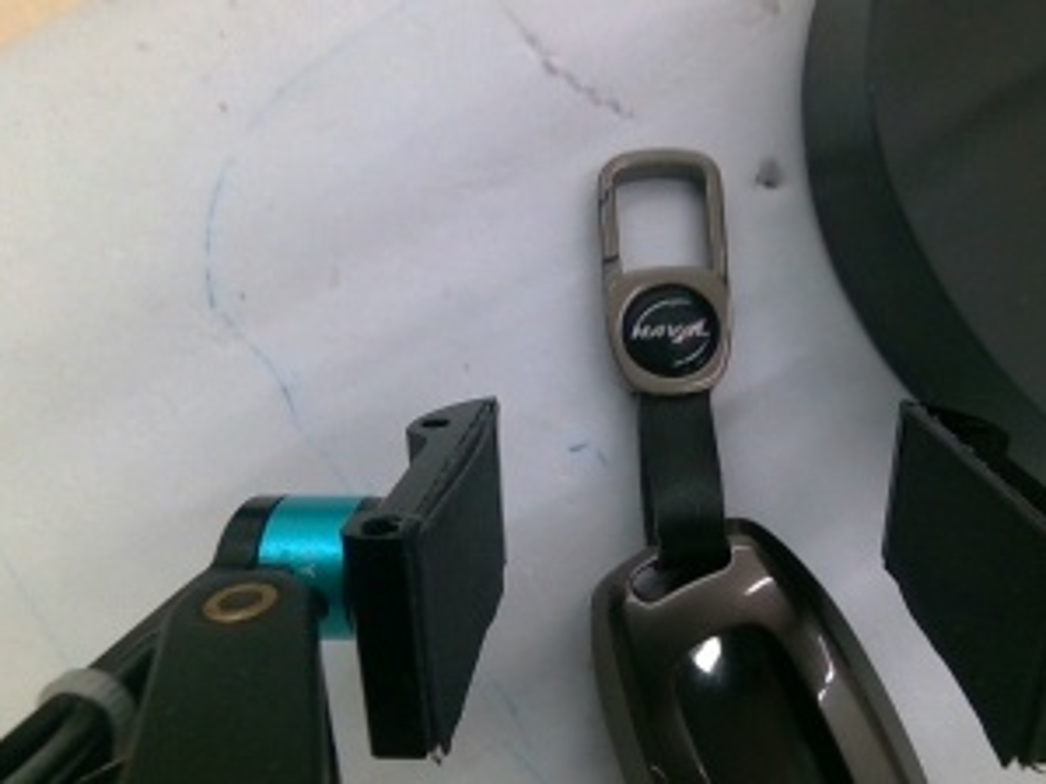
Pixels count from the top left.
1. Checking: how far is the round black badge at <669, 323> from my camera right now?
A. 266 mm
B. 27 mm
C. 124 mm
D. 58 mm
C. 124 mm
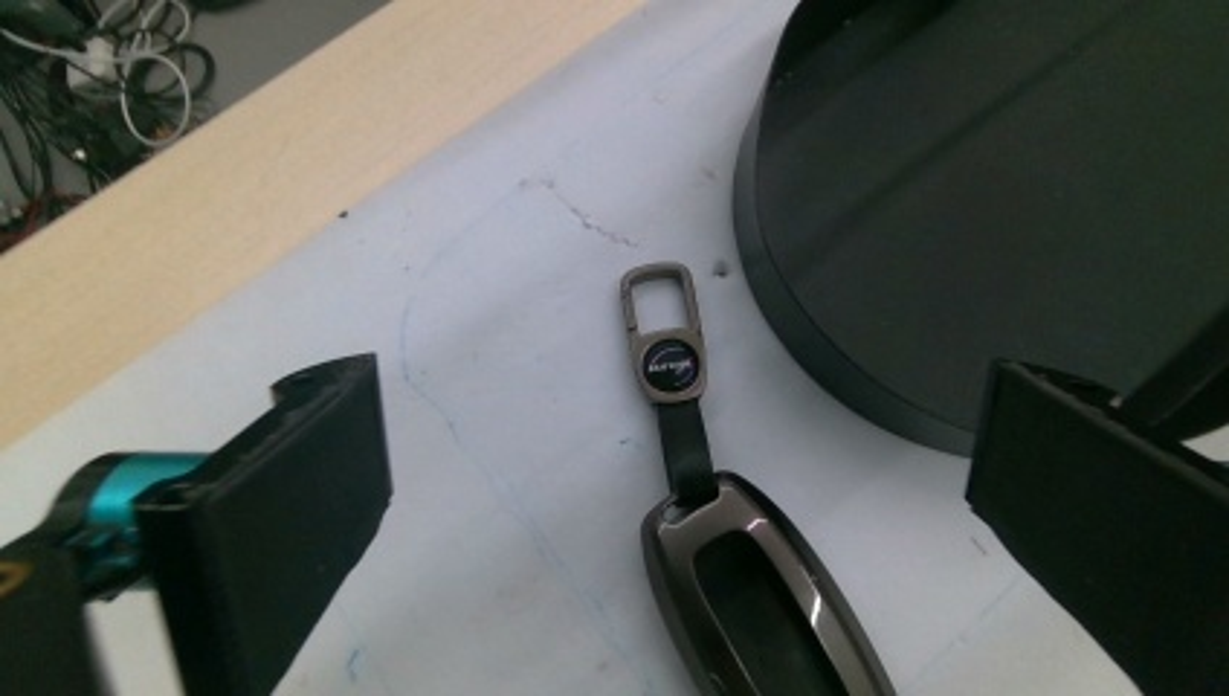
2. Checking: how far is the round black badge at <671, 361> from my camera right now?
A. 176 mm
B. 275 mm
A. 176 mm
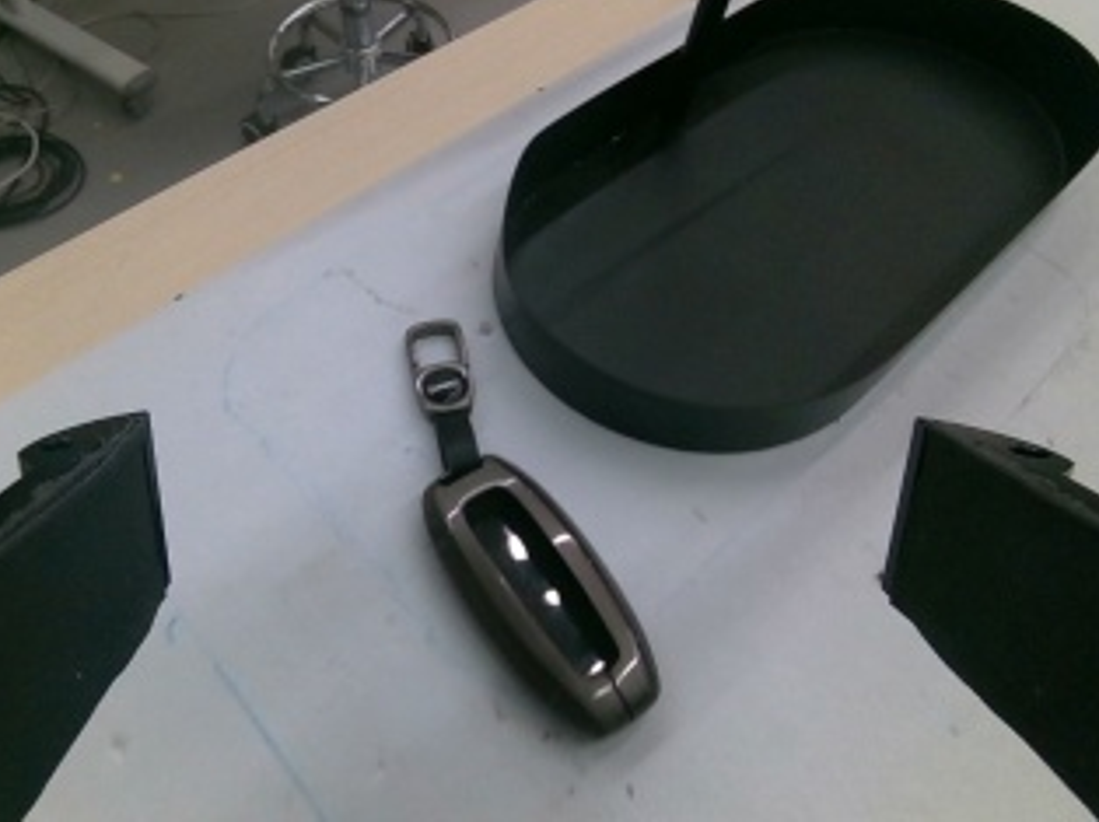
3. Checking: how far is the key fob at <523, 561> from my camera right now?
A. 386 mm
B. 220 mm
B. 220 mm
